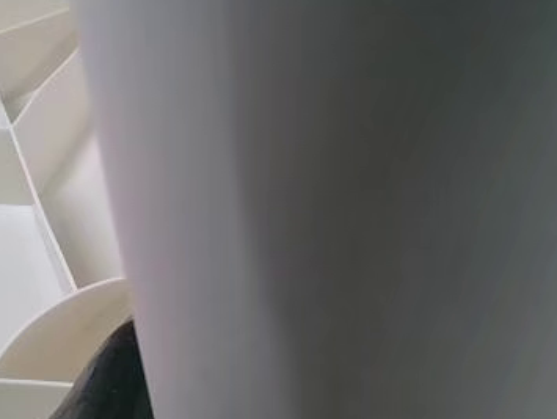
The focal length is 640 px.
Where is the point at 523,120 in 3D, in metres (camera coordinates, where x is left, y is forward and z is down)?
(-0.017, 0.043, -0.006)

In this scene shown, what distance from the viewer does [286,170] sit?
46 millimetres

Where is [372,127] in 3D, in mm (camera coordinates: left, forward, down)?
(-6, 44, -6)

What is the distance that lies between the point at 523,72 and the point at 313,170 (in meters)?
0.015

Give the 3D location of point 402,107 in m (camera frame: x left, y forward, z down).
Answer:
(-0.008, 0.043, -0.007)

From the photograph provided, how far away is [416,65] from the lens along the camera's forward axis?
0.042 meters

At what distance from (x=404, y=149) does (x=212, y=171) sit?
0.046ft

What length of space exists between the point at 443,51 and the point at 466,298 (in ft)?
0.064

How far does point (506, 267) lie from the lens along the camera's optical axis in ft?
0.160

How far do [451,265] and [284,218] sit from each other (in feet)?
0.043

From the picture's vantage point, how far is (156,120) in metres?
0.049

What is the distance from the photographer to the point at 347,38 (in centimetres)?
4.1

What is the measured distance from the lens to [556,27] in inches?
1.61

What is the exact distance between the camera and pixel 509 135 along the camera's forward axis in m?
0.044

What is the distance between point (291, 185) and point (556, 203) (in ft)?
0.064

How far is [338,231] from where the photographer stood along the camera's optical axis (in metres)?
0.048

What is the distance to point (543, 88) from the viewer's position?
4.3 centimetres
